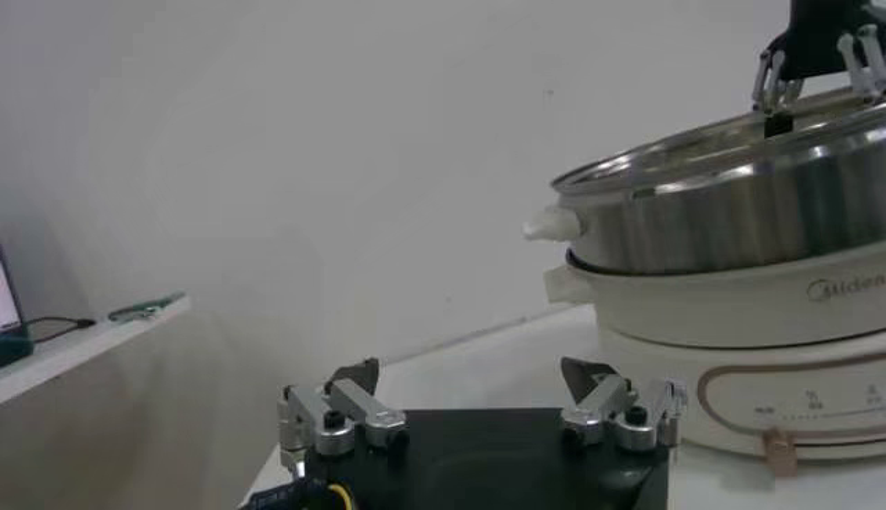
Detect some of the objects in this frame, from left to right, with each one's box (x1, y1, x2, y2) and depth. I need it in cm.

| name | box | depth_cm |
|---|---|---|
| laptop | [0, 248, 33, 367] | 48.7 |
| white electric cooker | [525, 0, 886, 473] | 27.8 |
| stainless steel steamer pot | [552, 89, 886, 276] | 27.4 |

